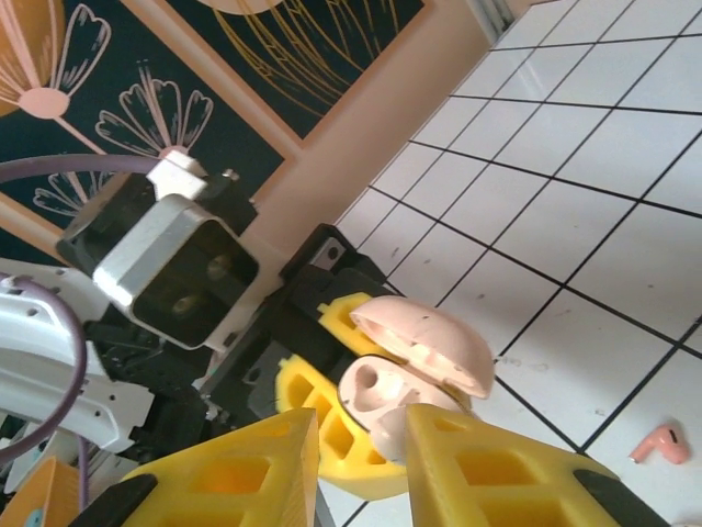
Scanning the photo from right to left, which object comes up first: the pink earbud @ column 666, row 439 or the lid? The pink earbud
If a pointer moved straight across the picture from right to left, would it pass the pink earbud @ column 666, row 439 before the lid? Yes
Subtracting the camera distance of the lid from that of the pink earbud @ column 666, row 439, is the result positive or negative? Positive
